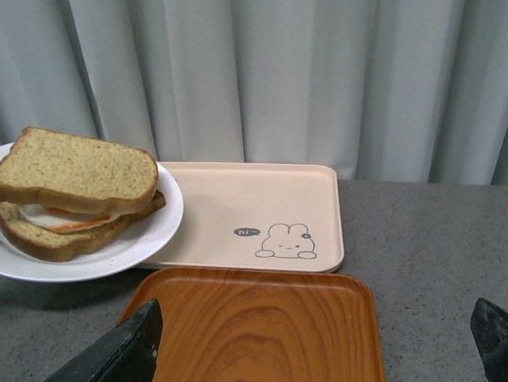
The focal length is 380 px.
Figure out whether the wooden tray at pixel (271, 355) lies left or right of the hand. Left.
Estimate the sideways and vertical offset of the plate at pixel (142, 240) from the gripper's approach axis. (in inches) Left 6.2 inches; down 6.0 inches.
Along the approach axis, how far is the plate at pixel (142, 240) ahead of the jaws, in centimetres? ~27.0 centimetres.
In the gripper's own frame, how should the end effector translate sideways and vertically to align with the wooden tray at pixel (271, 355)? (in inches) Left 0.6 inches; down 7.3 inches.
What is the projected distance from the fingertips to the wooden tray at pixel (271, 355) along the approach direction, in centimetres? ~14.2 centimetres.
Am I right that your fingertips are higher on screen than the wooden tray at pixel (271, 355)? Yes.
